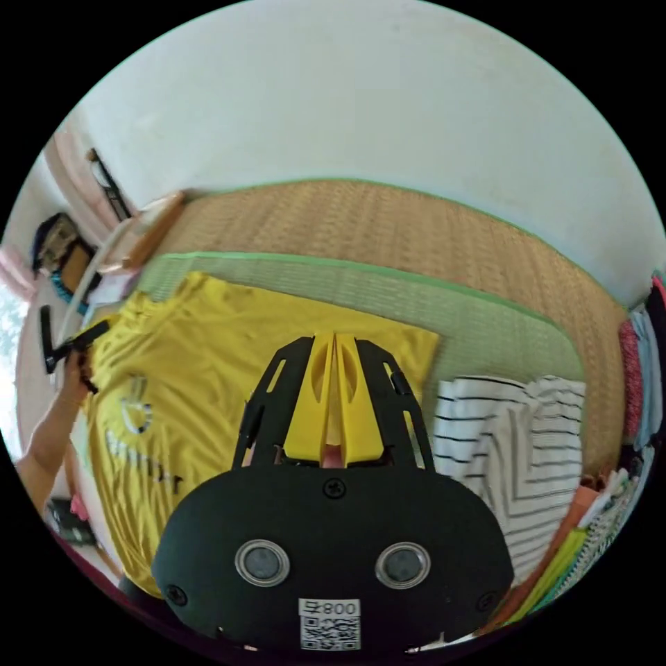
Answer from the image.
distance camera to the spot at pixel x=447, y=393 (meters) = 0.192
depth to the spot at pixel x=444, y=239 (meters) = 0.289
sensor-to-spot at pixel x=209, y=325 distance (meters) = 0.256
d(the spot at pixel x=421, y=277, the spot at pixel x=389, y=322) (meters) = 0.096
